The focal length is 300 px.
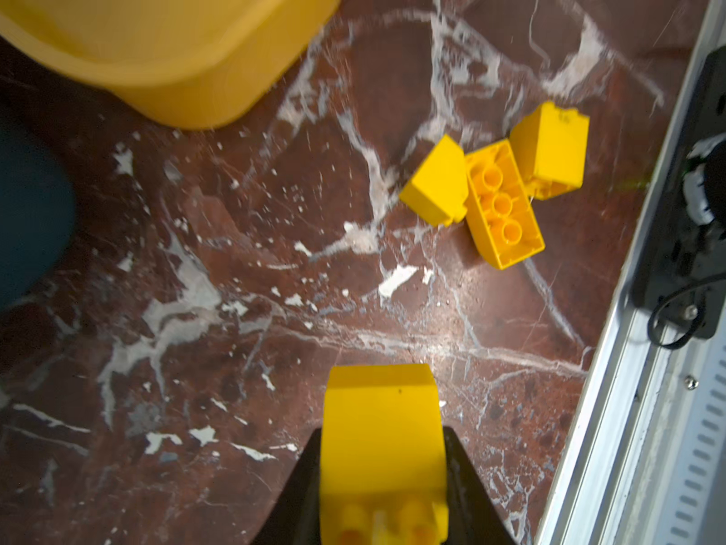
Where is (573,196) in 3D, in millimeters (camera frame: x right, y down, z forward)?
(147, -49, 201)

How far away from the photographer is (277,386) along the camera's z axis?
0.583 feet

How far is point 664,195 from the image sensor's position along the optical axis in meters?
0.21

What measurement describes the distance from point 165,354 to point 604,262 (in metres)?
0.28

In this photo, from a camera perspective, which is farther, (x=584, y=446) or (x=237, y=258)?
(x=584, y=446)

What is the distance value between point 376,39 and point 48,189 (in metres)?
0.18

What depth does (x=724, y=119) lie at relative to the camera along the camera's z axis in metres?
0.20

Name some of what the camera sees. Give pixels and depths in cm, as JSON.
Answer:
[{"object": "veined red-brown marble desk", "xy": [164, 339], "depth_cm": 17.1}]

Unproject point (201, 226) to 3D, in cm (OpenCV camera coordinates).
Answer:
(-8.7, -2.3, 17.4)

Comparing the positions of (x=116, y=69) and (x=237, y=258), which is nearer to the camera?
(x=116, y=69)

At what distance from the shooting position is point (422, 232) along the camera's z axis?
188 millimetres

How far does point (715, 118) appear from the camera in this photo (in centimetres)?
20.3

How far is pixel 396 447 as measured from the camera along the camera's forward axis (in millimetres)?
70

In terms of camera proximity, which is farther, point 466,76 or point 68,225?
point 466,76

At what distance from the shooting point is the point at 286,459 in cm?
17.8

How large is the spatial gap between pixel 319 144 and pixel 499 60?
13.2cm

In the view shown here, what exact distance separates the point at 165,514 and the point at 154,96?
191 mm

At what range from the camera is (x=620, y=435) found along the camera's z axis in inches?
8.02
